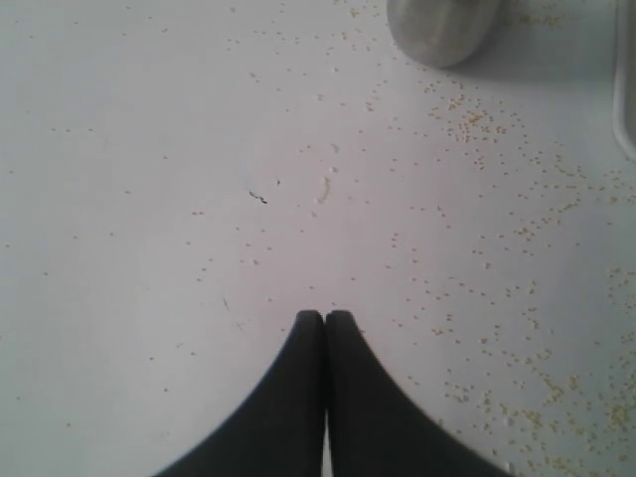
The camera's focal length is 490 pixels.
- Depth to the surface at (14, 75), please. Measure in cm. Round it. Just the number.
= 35
- How far is the surface at (542, 326) away from the surface at (328, 393), in cm? Round it. Just the number.
= 24
- depth check: the surface at (328, 393) beyond the surface at (100, 399)?
= no
- what depth is the surface at (542, 326) at
Measure in cm. Round it. Just the number.
= 29
- Kindly provide the distance between the surface at (91, 229) and the surface at (14, 75). Measure in cm. Round it. Just the number.
= 14
- Kindly provide the distance between the surface at (21, 225) and the surface at (100, 399). Measure in cm. Round it. Just the number.
= 12
